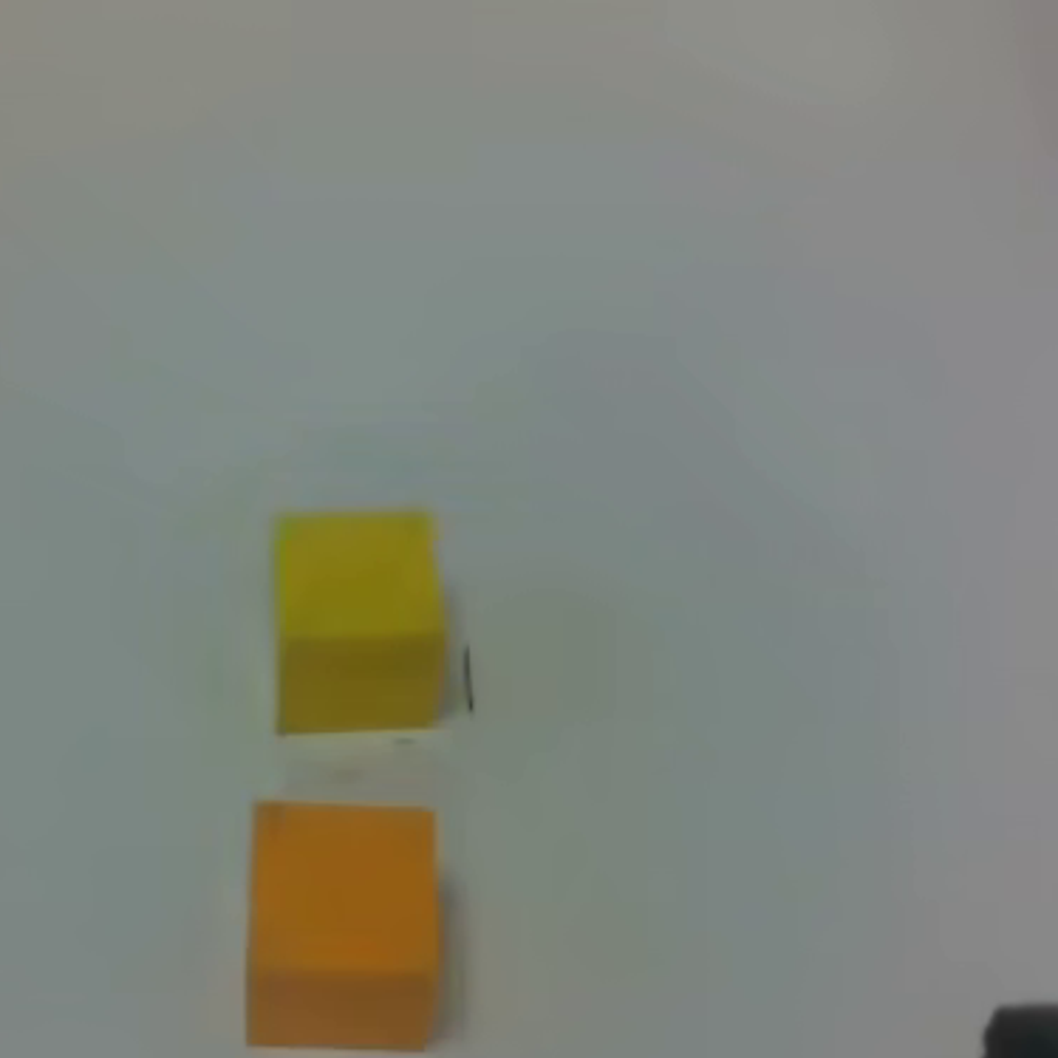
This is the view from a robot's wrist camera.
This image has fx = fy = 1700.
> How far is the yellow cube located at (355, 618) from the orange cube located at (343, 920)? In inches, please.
3 inches.
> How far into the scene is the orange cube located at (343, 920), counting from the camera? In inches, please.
14 inches.
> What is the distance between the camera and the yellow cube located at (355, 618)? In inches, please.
16 inches.
